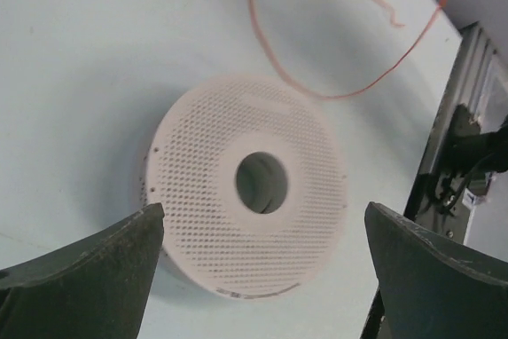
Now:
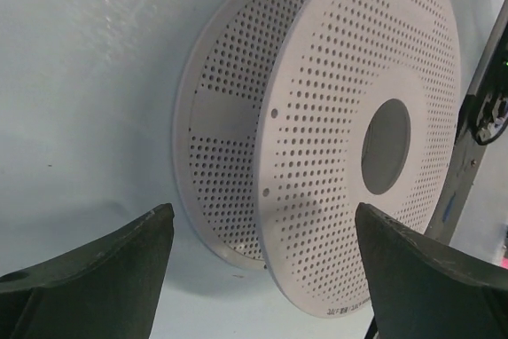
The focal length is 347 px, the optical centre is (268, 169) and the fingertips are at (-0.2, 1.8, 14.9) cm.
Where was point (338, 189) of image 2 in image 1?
[213, 199]
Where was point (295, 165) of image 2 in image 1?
[173, 179]
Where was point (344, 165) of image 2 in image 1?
[216, 185]
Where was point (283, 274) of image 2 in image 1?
[176, 255]
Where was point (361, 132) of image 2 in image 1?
[231, 168]
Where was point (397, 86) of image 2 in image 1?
[262, 144]
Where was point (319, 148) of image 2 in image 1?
[192, 172]
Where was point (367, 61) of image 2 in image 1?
[227, 128]
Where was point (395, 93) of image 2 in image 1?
[262, 148]
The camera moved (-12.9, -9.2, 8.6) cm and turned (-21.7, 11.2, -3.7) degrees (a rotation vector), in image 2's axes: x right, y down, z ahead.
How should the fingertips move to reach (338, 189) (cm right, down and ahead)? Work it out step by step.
In image 1: (213, 199)
Lens distortion: small
Without the rotation = (213, 199) rotated by (21.7, -11.2, 3.7) degrees = (138, 56)
Parallax in x = 138 - 338 = -200 px
Pixels from centre = 138 - 268 = -130 px
Depth = (focal length × move right - pixels from centre × move ahead) / parallax = (347 × (-12.9) - (-130) × 8.6) / (-200) = (-4476.3 - (-1118)) / (-200) = -3358.3 / (-200) = 16.8 cm
Right of the camera = (x - centre x) × depth / focal length = (338 - 268) × 16.8 / 347 = 3.4 cm
Down from the camera = (y - centre y) × depth / focal length = (189 - 169) × 16.8 / 347 = 1.0 cm
Offset = (right, down, depth) - fingertips = (3.4, 1.0, 16.8) - (-0.2, 1.8, 14.9) = (3.6, -0.8, 1.9) cm
Between the fingers? no
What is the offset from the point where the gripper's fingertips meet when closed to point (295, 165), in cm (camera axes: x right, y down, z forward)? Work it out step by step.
In image 1: (173, 179)
Lens distortion: small
Without the rotation = (173, 179) rotated by (21.7, -11.2, 3.7) degrees = (88, 27)
Parallax in x = 88 - 295 = -207 px
Pixels from centre = 88 - 268 = -180 px
Depth = (focal length × move right - pixels from centre × move ahead) / parallax = (347 × (-12.9) - (-180) × 8.6) / (-207) = (-4476.3 - (-1548)) / (-207) = -2928.3 / (-207) = 14.1 cm
Right of the camera = (x - centre x) × depth / focal length = (295 - 268) × 14.1 / 347 = 1.1 cm
Down from the camera = (y - centre y) × depth / focal length = (165 - 169) × 14.1 / 347 = -0.2 cm
Offset = (right, down, depth) - fingertips = (1.1, -0.2, 14.1) - (-0.2, 1.8, 14.9) = (1.3, -2.0, -0.8) cm
Between the fingers? maybe
